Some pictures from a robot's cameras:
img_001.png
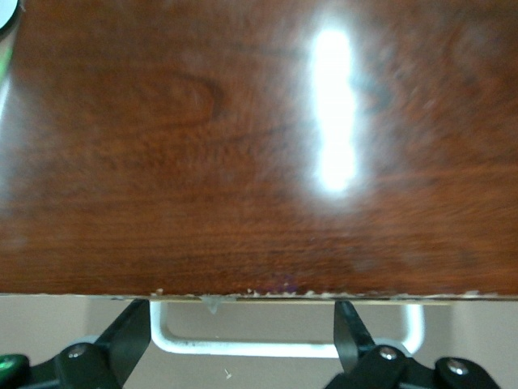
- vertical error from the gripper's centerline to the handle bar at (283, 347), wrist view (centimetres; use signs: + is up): -3.5
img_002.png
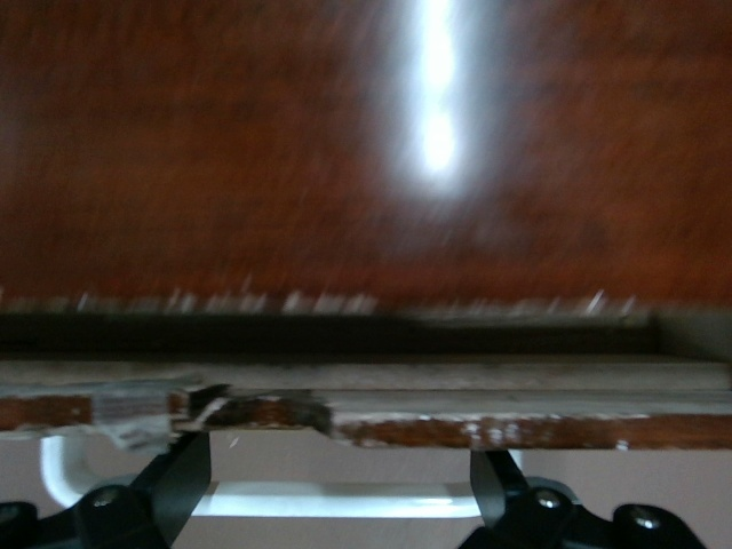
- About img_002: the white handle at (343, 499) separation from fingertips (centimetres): 6.4
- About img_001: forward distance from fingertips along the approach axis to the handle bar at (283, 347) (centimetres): 3.1
